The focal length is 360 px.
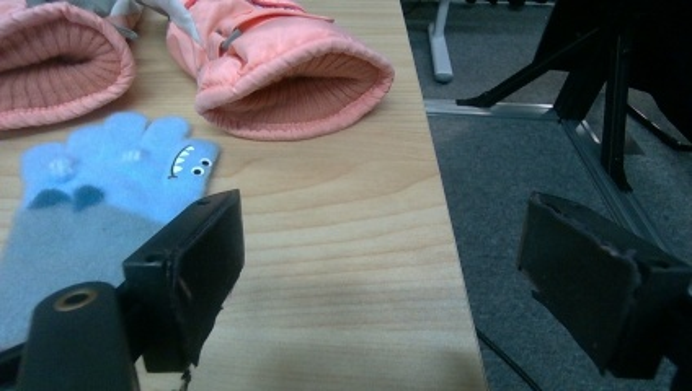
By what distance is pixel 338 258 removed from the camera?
140 millimetres

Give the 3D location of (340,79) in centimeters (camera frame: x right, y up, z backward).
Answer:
(-0.3, 6.4, -19.5)

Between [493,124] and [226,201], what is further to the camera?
[493,124]

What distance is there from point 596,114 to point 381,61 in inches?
52.02

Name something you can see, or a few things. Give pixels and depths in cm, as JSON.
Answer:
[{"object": "pink cuffs", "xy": [294, 74], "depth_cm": 17.3}]

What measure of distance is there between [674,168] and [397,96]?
1.235 m

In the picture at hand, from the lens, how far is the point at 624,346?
6.4 centimetres

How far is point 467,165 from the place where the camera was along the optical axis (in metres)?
1.039

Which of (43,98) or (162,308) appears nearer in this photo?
(162,308)

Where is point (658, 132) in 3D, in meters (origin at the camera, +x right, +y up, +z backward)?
(0.968, 0.193, -1.088)

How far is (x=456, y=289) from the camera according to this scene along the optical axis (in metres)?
0.131

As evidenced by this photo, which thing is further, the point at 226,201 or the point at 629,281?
the point at 226,201

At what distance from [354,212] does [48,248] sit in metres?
0.117

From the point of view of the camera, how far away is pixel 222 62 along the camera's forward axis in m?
0.170

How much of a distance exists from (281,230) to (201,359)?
0.182 ft

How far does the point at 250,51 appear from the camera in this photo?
16.2cm

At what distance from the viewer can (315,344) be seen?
0.117 metres

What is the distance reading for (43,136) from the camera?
0.191 metres
